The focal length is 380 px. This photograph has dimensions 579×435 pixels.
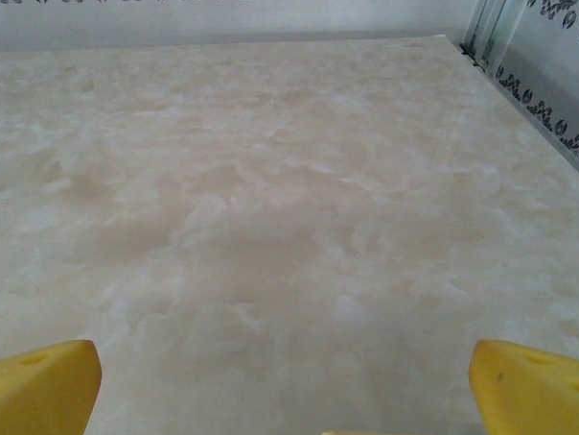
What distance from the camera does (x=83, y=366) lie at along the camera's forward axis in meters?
0.09

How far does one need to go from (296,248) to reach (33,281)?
141 millimetres

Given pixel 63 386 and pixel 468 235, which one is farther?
pixel 468 235

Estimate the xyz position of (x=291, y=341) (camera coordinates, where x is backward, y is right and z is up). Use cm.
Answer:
(-17.6, 0.1, -5.8)

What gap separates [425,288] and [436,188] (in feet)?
0.27

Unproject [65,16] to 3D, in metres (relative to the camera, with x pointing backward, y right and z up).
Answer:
(-0.391, -0.236, 0.212)

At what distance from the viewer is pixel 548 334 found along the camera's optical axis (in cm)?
18.1

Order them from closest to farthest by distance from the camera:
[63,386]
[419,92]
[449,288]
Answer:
[63,386]
[449,288]
[419,92]

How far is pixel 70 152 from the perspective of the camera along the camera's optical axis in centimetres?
26.9

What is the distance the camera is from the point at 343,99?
12.88 inches

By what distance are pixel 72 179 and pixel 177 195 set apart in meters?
0.07

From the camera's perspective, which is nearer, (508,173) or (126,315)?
(126,315)

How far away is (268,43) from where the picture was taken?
0.40m

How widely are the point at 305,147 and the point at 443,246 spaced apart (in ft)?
0.39

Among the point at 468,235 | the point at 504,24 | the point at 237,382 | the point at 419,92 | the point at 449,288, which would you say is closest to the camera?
the point at 237,382

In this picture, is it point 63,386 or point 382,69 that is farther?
point 382,69

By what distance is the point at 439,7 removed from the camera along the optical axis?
16.91 inches

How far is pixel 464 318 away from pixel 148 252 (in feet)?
0.56

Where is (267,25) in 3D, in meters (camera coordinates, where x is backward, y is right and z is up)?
(-0.422, -0.024, 0.216)

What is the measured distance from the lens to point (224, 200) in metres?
0.24

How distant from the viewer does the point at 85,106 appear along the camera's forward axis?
31.2 cm

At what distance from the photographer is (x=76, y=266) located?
0.662 feet

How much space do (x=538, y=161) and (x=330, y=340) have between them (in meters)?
0.21
